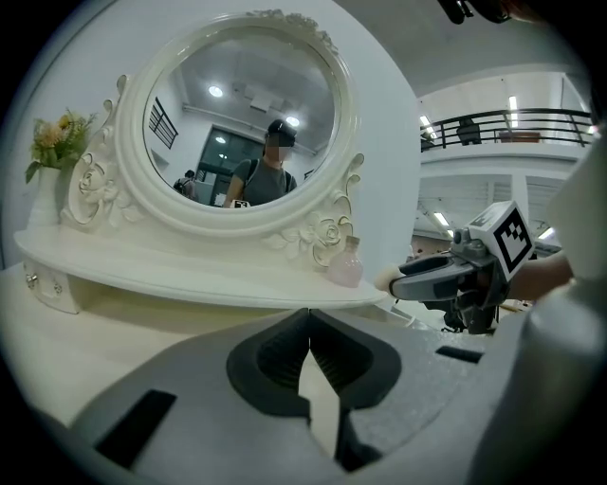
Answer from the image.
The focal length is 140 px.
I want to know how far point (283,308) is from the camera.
about 17.3 cm
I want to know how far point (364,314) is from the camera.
about 28.0 cm
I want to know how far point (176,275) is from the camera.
about 14.6 cm
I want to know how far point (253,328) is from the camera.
about 7.0 cm
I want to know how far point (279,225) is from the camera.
about 26.8 cm
